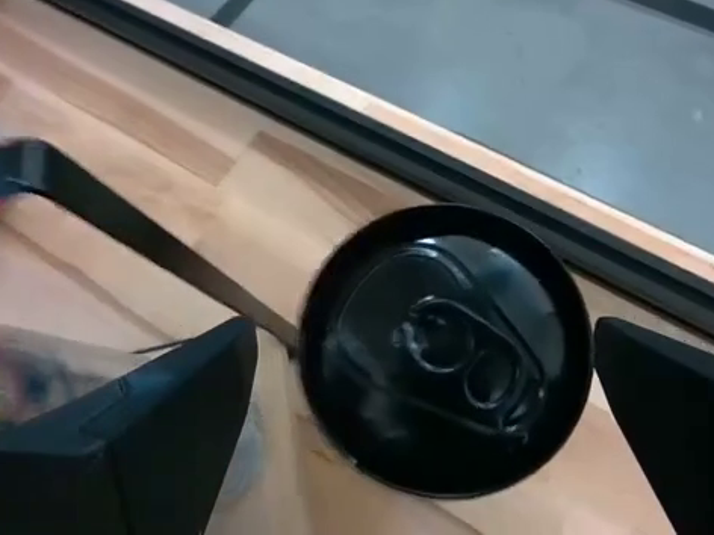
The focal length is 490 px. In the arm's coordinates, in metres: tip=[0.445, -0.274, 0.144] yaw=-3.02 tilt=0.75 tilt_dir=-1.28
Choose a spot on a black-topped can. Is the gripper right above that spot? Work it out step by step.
Black-topped can: at (442, 349)
Where the gripper would land: (437, 342)
Gap right in the picture ~ 0.001 m
Gap up in the picture ~ -0.005 m
Picture right, in the arm's axes = (cos(yaw), sin(yaw)) = (cos(-3.02), sin(-3.02)) = (-0.993, -0.121)
Picture up, in the arm's axes = (-sin(yaw), cos(yaw)) = (0.121, -0.993)
Move = gap right * picture right + gap up * picture up = 0.001 * (-0.993, -0.121) + (-0.005) * (0.121, -0.993) = (-0.002, 0.005) m
New position = tip + move = (0.445, -0.274) + (-0.002, 0.005) = (0.443, -0.269) m
Distance to move = sqrt((-0.002)**2 + 0.005**2) = 0.005 m
Lined up (within 0.02 m)? 0.005 < 0.02, so yes
